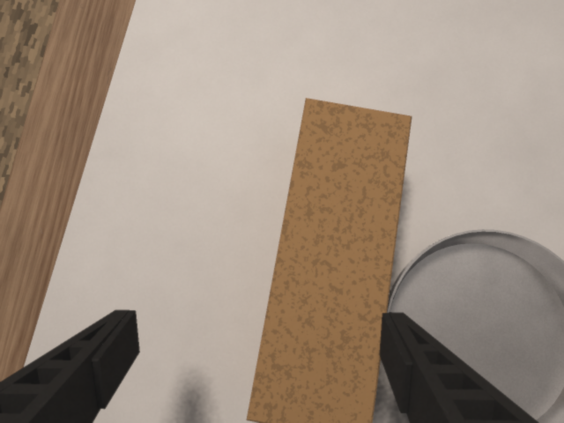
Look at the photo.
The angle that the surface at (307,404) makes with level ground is 0 degrees.
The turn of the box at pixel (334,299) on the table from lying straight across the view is 80 degrees.
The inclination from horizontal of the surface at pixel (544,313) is 0 degrees.
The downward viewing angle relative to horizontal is 79 degrees.
